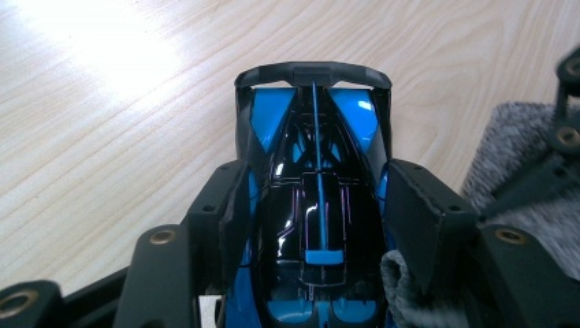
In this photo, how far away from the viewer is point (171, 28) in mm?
203

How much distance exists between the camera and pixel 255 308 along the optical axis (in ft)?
0.25

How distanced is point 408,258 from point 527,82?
17.5cm

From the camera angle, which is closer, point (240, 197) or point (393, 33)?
point (240, 197)

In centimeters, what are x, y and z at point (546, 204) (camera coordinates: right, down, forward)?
(8.1, 1.3, 9.3)

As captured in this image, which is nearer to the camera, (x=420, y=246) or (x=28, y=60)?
(x=420, y=246)

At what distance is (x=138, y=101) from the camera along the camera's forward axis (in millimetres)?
167

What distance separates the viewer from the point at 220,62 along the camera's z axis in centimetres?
18.6

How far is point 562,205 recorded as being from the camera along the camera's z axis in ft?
0.30

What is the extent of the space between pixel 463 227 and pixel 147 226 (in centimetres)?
12.1

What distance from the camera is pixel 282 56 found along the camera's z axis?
190 mm

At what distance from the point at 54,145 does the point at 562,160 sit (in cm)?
21.5

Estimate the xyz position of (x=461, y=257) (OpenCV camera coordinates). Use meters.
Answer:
(0.039, 0.021, 0.066)

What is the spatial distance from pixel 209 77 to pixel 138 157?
2.54 inches

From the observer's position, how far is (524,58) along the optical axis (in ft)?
0.65

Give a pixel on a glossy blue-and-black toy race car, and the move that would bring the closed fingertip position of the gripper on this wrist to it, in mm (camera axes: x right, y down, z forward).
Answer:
(315,205), offset (-2, 5, -27)

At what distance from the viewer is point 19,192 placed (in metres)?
0.14

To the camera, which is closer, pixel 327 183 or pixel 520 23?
pixel 327 183
